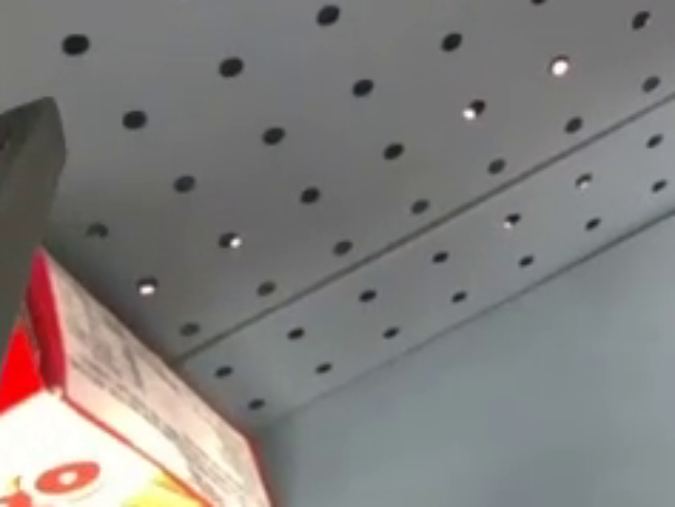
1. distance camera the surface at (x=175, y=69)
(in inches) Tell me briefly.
The depth is 8.0 inches.
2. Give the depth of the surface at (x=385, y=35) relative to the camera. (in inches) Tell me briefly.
I'd estimate 8.5 inches.
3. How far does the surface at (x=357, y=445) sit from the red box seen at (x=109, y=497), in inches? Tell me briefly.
Looks like 4.1 inches.
